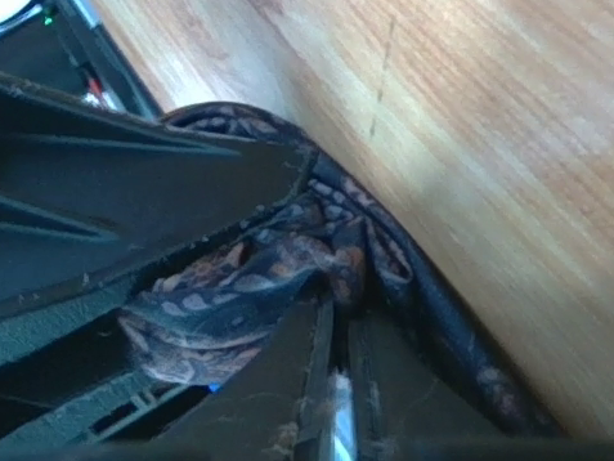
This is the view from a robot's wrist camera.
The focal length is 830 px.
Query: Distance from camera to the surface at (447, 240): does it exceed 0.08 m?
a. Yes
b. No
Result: a.
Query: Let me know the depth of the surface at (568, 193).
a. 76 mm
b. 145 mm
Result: a.
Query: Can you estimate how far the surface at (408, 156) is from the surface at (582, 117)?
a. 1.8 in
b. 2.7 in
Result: a.
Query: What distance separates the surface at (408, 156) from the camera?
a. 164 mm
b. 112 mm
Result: b.
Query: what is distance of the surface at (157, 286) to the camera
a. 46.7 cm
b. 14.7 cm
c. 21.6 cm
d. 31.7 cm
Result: b.
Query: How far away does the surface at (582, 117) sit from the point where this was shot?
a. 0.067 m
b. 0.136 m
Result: a.
